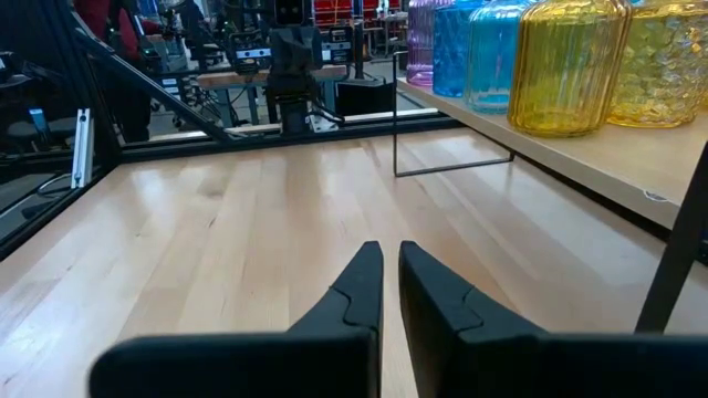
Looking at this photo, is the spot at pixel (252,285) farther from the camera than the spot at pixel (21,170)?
no
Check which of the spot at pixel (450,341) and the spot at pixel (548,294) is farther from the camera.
spot at pixel (548,294)
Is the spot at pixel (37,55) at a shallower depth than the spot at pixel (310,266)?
no
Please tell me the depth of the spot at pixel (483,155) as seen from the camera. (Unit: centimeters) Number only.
60.6
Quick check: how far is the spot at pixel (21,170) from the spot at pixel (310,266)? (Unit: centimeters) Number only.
69.1
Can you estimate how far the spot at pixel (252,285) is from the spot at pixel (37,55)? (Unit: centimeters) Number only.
61.3
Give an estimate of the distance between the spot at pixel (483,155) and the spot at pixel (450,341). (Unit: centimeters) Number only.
59.1
